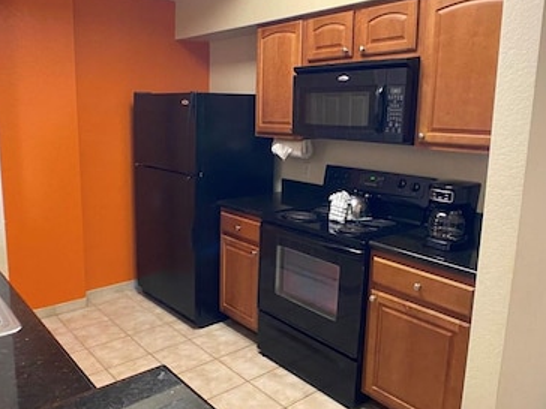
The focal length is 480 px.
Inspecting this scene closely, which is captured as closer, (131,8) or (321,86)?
(321,86)

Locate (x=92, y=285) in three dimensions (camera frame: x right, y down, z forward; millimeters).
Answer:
(-1434, 639, 3660)

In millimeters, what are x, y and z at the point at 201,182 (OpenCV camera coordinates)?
(-477, -148, 3107)

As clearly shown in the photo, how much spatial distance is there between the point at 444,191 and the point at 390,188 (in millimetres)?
497

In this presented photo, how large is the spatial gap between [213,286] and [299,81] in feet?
4.92

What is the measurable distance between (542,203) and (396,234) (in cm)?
67

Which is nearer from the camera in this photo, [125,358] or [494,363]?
[494,363]

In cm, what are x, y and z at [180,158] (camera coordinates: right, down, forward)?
(-63, -31, 316)

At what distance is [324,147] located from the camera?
3.26m

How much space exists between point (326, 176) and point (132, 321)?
1.71 m

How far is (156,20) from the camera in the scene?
3.66 metres

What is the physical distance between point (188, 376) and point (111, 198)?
1.60 metres

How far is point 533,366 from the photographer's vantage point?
2190mm

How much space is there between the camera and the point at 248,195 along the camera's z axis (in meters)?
3.39

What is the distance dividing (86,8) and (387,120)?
2.29 m

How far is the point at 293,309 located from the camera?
273cm

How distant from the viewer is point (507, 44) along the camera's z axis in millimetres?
1757

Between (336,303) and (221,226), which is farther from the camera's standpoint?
(221,226)

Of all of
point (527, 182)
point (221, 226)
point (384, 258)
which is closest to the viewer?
point (527, 182)

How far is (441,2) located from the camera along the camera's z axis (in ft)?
7.24

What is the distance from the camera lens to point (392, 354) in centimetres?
233

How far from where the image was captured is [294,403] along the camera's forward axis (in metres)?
2.56

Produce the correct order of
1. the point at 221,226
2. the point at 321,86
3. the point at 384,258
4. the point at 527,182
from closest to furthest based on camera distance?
the point at 527,182 → the point at 384,258 → the point at 321,86 → the point at 221,226
